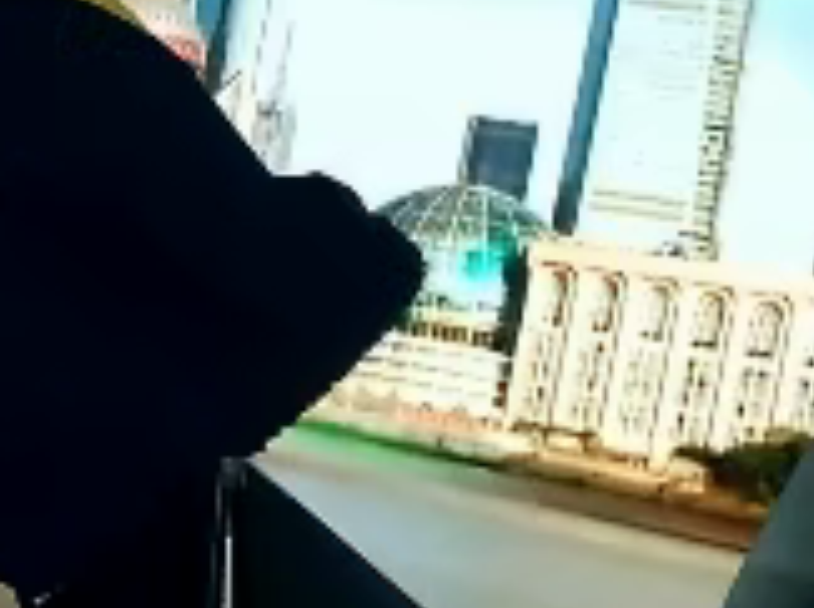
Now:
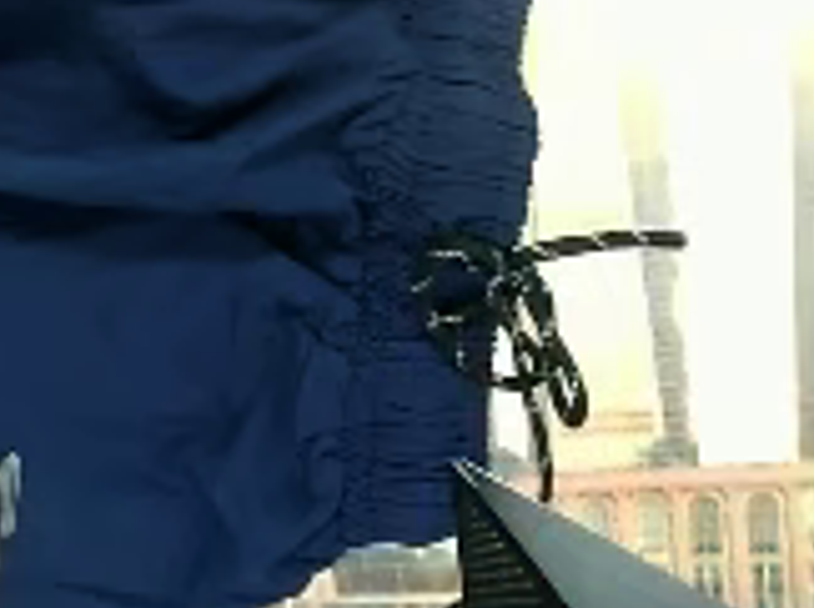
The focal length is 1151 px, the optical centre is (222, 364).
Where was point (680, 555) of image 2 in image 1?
[677, 345]
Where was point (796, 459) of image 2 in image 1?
[810, 275]
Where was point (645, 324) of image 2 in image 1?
[700, 115]
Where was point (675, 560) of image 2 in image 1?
[671, 349]
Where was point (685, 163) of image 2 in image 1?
out of view
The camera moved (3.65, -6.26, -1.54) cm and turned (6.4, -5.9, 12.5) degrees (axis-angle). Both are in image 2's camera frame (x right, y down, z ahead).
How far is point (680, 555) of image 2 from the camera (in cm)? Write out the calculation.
Match in image 1: (677, 345)
Lens distortion: small
With the camera's turn undone = (677, 345) rotated by (-6.4, 5.9, -12.5) degrees = (818, 359)
Disparity in y = 359 - 555 = -196 px
Pixels from centre = 359 - 364 = -5 px
Depth = (focal length × move down - pixels from centre × move ahead) / disparity = (1151 × (-6.26) - (-5) × (-1.54)) / (-196) = (-7205.26 - 7.7) / (-196) = -7212.96 / (-196) = 36.8 cm
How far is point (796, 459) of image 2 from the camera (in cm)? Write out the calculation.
Match in image 1: (810, 275)
Lens distortion: small
With the camera's turn undone = (810, 275) rotated by (-6.4, 5.9, -12.5) degrees = (940, 257)
Disparity in y = 257 - 459 = -202 px
Pixels from centre = 257 - 364 = -107 px
Depth = (focal length × move down - pixels from centre × move ahead) / disparity = (1151 × (-6.26) - (-107) × (-1.54)) / (-202) = (-7205.26 - 164.78) / (-202) = -7370.04 / (-202) = 36.5 cm
